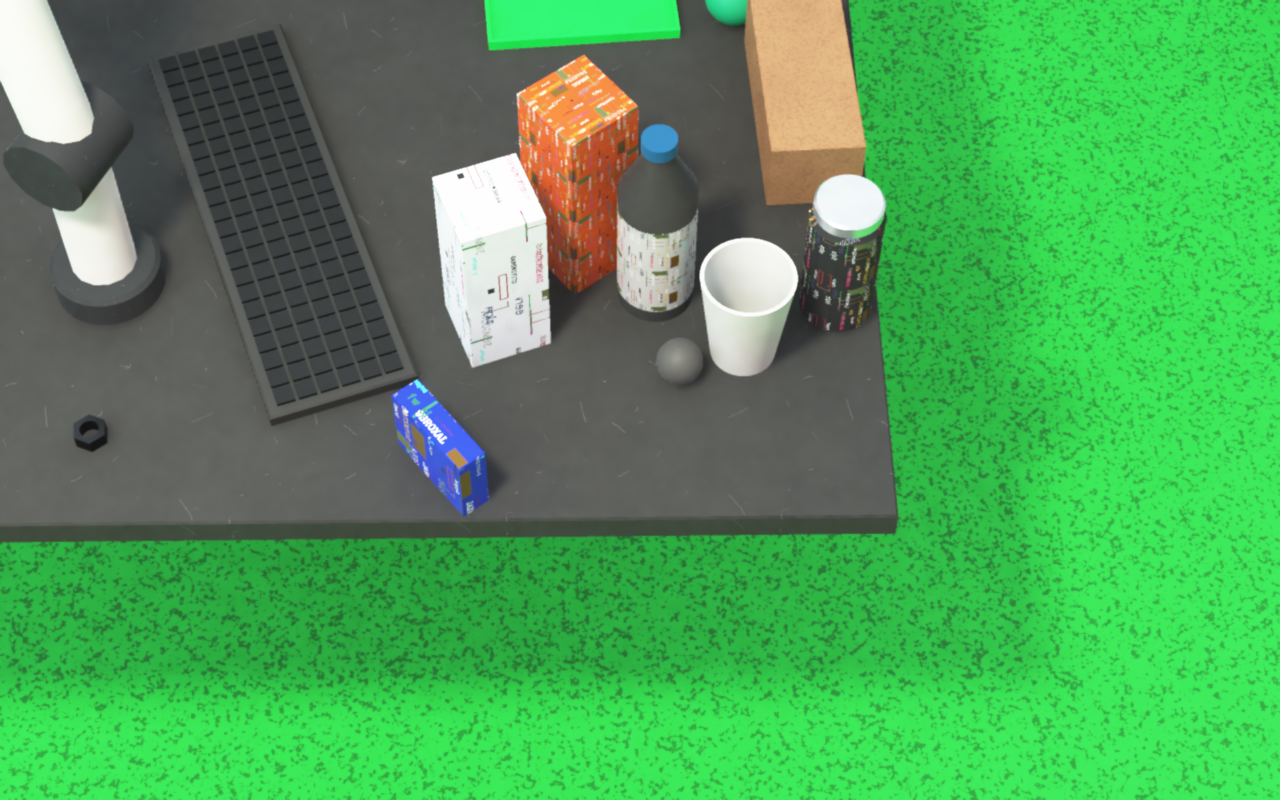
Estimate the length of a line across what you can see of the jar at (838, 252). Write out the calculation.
Physical span ≈ 6.2 cm
Endpoints: (805, 248), (879, 257)
Apparent span = √((879 - 805)² + (257 - 248)²) = 75 px
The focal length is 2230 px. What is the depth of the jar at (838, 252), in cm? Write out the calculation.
Distance = focal length × physical span / apparent span = 2230 × 6.2 / 75 = 184.3 cm
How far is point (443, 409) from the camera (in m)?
1.80
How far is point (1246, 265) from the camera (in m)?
2.85
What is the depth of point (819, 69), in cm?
201.1
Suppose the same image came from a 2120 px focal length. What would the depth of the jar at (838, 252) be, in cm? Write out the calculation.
Distance = focal length × physical span / apparent span = 2120 × 6.2 / 75 = 175.3 cm
